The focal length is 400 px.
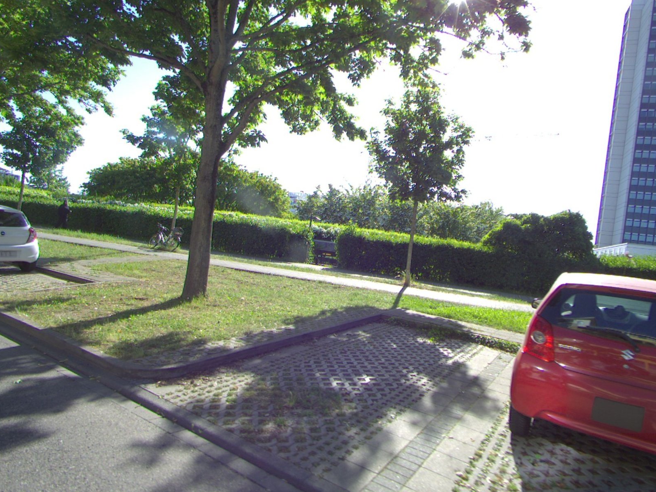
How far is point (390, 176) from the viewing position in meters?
12.0

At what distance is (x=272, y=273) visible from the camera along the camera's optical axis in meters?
12.3

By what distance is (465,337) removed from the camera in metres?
6.95

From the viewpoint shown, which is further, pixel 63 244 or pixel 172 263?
pixel 63 244

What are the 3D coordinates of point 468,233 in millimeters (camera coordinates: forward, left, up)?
(37076, -13143, 1111)

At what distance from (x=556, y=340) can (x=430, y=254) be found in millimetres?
13520

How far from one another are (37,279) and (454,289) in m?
11.6

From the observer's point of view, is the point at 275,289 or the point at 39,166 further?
the point at 39,166

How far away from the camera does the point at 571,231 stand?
1518 cm

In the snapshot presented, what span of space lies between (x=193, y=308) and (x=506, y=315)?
21.0 ft

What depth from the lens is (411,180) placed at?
42.8ft

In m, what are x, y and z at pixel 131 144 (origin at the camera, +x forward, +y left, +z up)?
(15.63, 7.33, 3.66)

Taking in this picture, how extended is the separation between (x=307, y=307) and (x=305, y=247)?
11855mm

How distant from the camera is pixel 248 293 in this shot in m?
9.14

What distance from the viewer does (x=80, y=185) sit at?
45.0 m

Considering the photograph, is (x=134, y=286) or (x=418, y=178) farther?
(x=418, y=178)

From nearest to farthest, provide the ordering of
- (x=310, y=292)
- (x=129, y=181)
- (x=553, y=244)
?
(x=310, y=292)
(x=553, y=244)
(x=129, y=181)

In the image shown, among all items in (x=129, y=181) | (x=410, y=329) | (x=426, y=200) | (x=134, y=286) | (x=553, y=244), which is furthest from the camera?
(x=129, y=181)

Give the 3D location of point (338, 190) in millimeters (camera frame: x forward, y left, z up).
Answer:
(37146, -1023, 4920)

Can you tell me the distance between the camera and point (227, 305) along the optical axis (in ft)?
25.3

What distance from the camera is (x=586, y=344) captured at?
304cm

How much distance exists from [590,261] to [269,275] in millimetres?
11419

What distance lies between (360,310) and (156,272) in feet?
19.7
